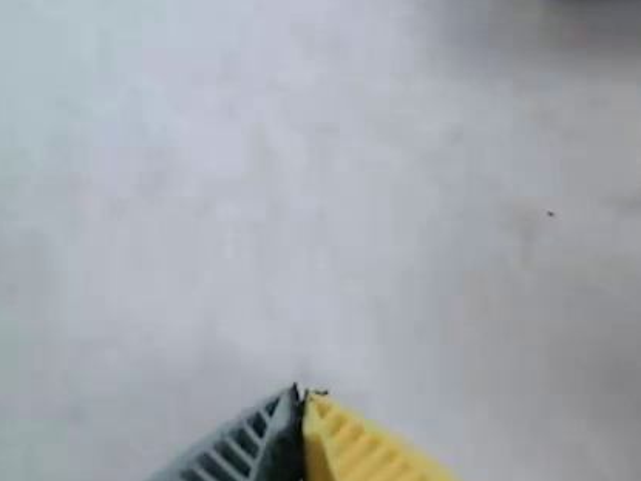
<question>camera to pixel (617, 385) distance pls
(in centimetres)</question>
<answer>16.0</answer>
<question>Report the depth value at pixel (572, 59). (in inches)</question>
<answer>7.6</answer>
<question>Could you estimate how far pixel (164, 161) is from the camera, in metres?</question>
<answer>0.198</answer>
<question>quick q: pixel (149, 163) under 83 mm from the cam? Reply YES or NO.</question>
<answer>NO</answer>
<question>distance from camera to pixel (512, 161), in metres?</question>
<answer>0.184</answer>
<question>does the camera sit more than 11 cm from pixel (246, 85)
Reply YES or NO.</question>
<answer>YES</answer>
